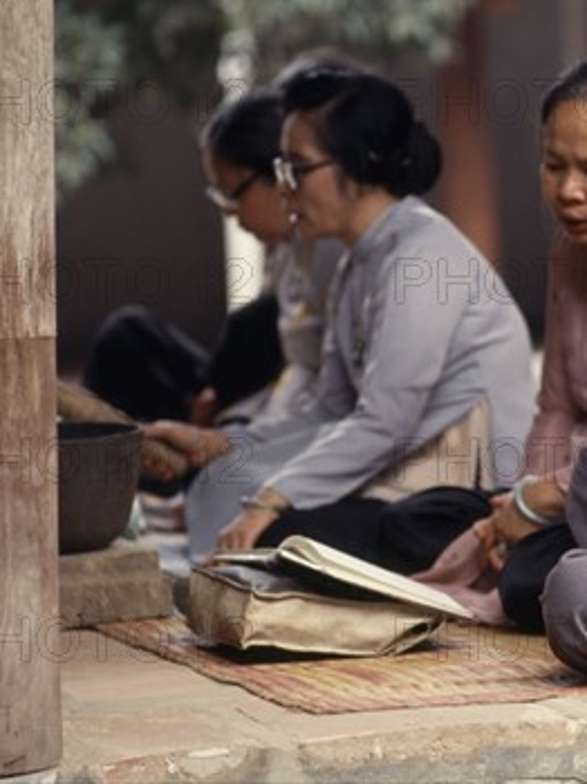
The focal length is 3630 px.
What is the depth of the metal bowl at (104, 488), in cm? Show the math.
Endpoints: (99, 422), (99, 550)
Real size ≈ 30.9 cm
Size in the image = 550 - 422 = 128 px
Distance from the camera = focal length * real size / size in the image = 3630 * 30.9 / 128 = 876.3 cm
